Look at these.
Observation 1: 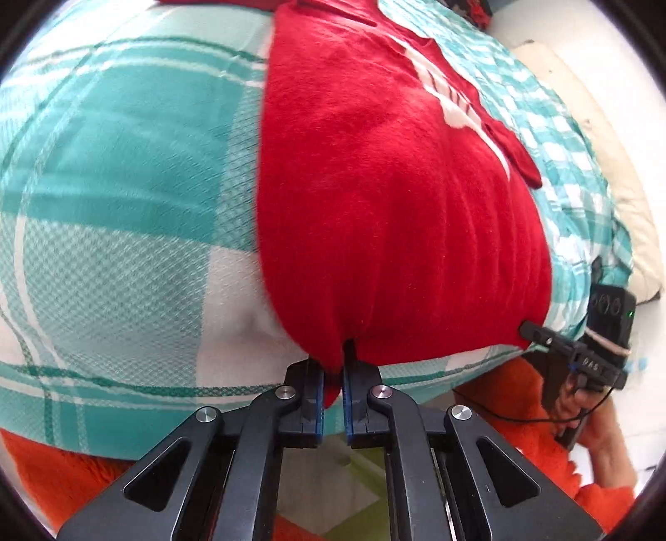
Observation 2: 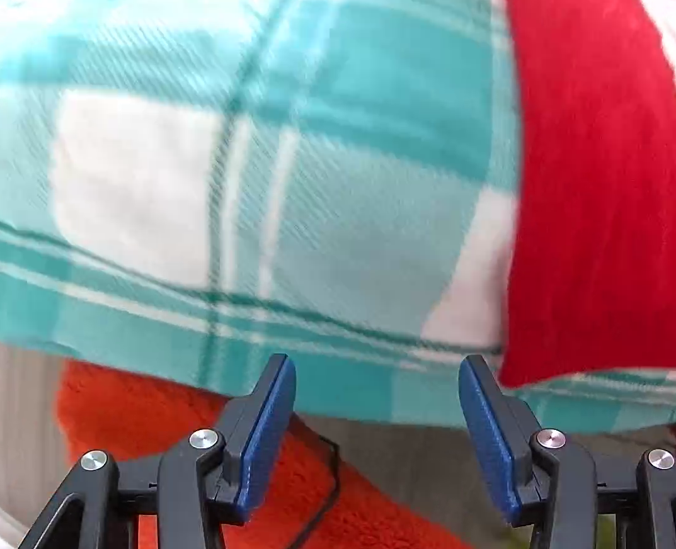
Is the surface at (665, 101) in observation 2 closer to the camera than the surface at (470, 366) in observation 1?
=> yes
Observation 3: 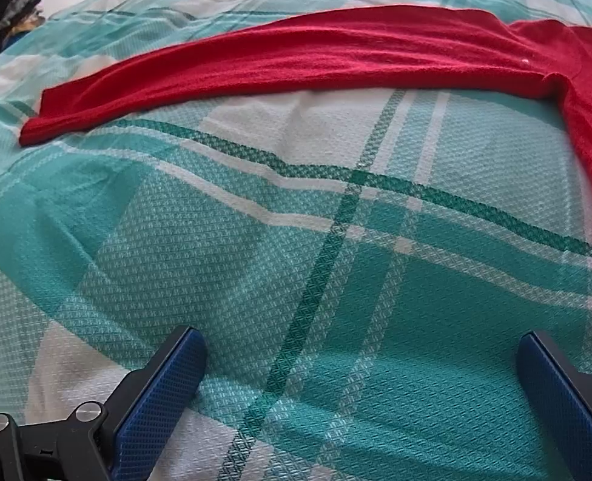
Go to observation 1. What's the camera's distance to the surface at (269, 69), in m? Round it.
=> 0.09
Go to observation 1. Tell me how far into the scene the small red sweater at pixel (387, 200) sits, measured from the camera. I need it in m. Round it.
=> 0.09
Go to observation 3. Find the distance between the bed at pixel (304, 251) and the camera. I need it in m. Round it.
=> 0.11
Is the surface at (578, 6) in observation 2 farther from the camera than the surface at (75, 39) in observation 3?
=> no
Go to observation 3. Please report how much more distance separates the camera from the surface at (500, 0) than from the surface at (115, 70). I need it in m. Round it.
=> 0.08
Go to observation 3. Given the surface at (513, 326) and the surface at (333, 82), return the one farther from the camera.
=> surface at (333, 82)
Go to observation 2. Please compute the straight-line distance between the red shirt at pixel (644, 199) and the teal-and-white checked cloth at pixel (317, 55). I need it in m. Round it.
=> 0.15
